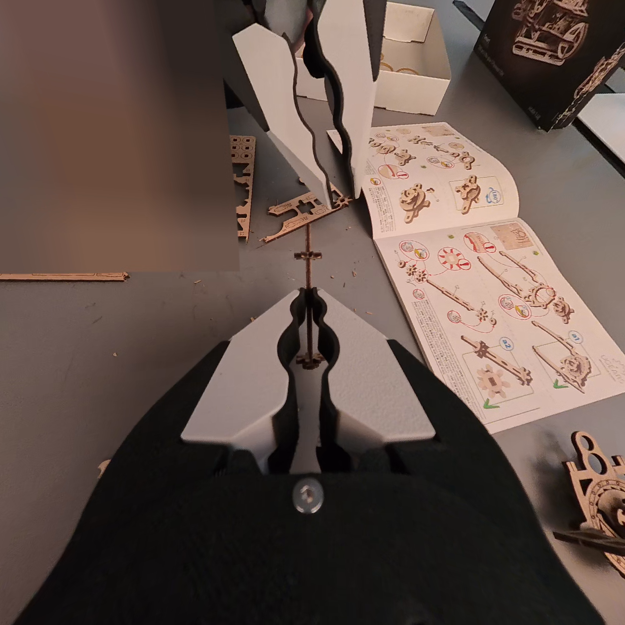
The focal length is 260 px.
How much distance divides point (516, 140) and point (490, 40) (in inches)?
7.19

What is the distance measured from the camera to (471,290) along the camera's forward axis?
0.656 feet

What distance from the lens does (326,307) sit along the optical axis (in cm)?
11.4

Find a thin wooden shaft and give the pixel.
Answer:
(308, 274)

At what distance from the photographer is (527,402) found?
0.17m

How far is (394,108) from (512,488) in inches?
14.43

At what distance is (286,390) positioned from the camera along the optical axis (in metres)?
0.08

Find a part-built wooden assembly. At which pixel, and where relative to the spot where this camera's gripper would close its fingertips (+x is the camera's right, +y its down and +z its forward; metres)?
(598, 490), offset (0.150, 0.106, -0.017)

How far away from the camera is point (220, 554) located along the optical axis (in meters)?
0.04

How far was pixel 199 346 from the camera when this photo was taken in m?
0.17

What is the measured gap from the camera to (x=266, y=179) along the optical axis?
0.24 m

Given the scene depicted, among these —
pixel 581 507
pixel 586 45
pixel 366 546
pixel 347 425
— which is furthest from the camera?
pixel 586 45

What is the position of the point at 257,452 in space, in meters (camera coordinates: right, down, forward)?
(-0.014, 0.037, 0.069)

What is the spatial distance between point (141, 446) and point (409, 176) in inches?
10.06

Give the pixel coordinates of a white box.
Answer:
(412, 67)

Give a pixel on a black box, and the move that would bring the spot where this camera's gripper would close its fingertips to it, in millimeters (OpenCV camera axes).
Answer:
(541, 50), offset (256, -277, 138)

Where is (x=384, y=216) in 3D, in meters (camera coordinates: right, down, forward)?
(0.059, -0.079, 0.214)

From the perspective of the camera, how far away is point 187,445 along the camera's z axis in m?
0.06

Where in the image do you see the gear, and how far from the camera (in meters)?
(343,201), 0.230 meters

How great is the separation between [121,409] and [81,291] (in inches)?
3.50

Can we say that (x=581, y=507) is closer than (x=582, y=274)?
Yes

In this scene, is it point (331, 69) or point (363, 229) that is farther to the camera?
point (363, 229)
